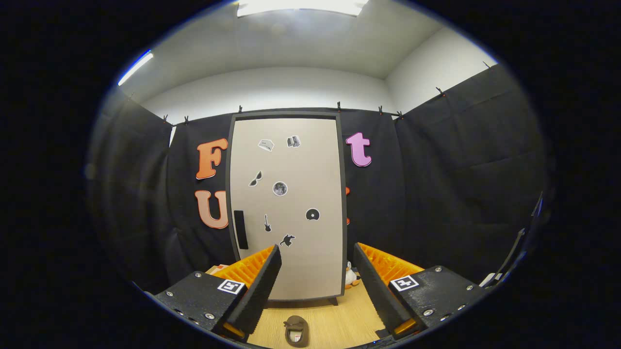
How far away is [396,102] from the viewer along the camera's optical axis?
4.817 feet

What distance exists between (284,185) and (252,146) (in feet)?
0.570

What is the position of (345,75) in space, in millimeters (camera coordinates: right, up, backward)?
(367, 1451, -1476)

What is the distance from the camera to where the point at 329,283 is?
17.59 inches

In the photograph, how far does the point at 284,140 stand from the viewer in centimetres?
47.6

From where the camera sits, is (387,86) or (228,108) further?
(387,86)

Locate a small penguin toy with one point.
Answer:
[350,276]

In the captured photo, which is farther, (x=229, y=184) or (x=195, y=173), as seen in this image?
(x=195, y=173)

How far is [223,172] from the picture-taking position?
930 mm

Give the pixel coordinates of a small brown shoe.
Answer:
[296,331]

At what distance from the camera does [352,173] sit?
3.516 ft

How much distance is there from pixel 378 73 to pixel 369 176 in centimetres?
170.7

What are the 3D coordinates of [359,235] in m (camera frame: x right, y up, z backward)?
(0.305, -0.436, -1.010)

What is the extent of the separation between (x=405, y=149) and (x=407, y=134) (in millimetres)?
137

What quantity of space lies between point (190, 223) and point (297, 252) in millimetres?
928

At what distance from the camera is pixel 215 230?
33.84 inches

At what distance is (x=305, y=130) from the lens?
0.489 metres

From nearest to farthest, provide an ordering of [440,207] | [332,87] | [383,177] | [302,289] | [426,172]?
[302,289] < [440,207] < [426,172] < [383,177] < [332,87]

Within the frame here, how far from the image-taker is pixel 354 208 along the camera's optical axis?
1.038 m
